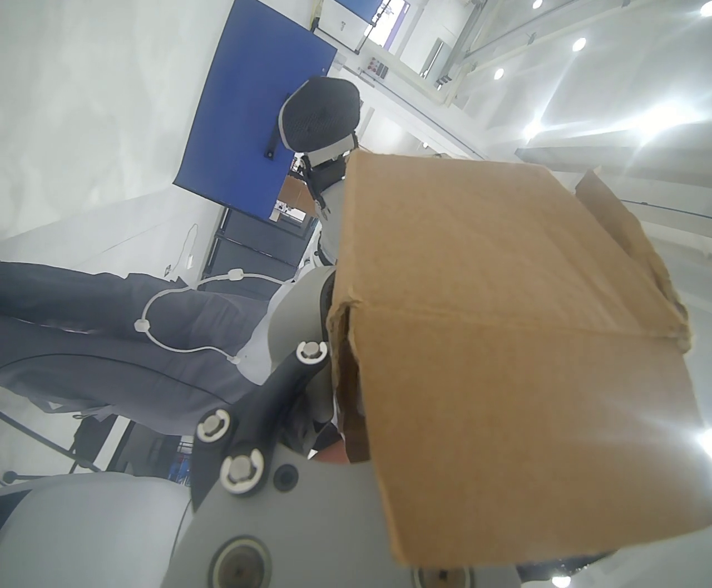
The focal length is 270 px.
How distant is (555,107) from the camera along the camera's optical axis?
401.0 centimetres

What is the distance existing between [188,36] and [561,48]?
6.021 meters

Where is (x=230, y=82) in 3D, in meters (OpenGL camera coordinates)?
(-0.219, 0.402, -0.483)

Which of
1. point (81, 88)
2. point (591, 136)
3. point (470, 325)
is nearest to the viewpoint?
point (470, 325)

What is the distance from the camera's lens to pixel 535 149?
4.456 meters

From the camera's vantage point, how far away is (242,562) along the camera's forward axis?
47 mm

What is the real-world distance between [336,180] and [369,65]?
6.148 m

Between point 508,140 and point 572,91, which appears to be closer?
point 572,91

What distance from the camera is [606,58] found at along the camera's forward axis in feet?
10.263

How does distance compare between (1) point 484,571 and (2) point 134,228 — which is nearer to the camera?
(1) point 484,571

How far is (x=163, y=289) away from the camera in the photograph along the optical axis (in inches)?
30.94

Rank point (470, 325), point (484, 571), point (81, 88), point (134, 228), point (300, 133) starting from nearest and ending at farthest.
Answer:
point (484, 571) → point (470, 325) → point (300, 133) → point (81, 88) → point (134, 228)

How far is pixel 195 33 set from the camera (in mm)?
349

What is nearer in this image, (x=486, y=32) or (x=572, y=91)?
(x=572, y=91)

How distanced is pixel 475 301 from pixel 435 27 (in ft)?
24.337

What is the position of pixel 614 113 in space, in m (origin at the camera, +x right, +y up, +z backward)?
(3.646, 2.442, -3.222)

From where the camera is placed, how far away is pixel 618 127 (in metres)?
3.205

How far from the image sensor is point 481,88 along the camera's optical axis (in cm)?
522.6

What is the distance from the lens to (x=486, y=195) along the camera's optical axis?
10.2 cm

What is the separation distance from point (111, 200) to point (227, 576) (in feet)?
1.402

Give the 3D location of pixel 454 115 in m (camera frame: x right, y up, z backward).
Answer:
(2.190, 3.589, -5.202)

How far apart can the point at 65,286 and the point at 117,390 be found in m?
0.344

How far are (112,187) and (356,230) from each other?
388 mm
